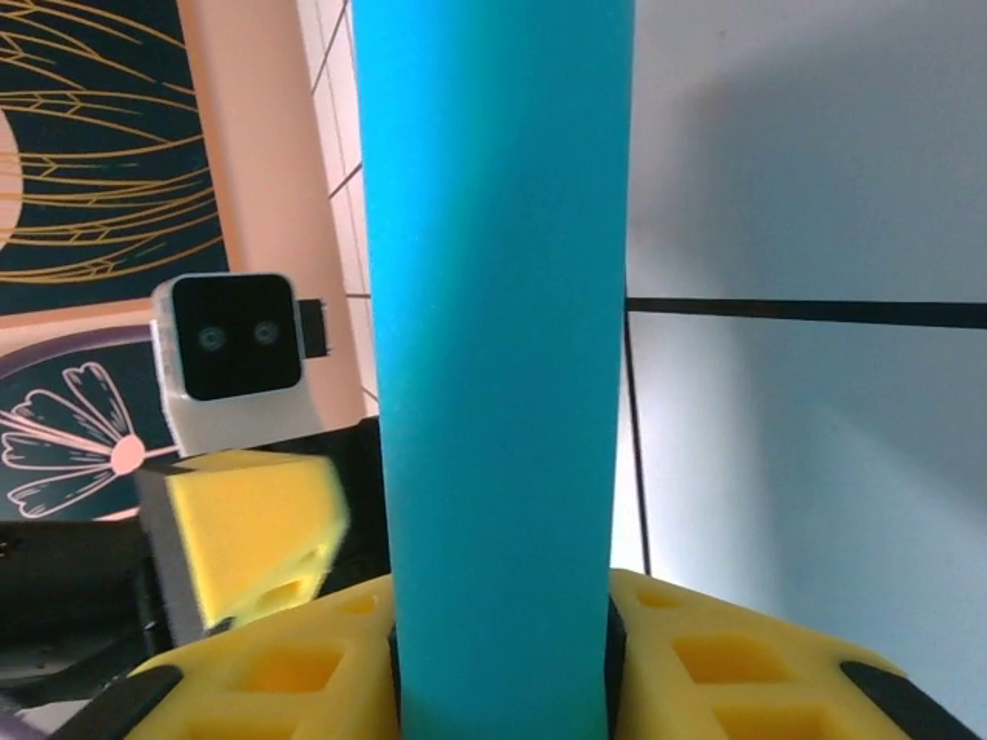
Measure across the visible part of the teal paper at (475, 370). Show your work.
Real size ≈ 2.4 cm
Edges: (378, 370), (619, 370)
Apparent size = 619 - 378 = 241 px
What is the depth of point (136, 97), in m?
0.590
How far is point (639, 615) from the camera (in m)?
0.073
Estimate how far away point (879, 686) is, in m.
0.059
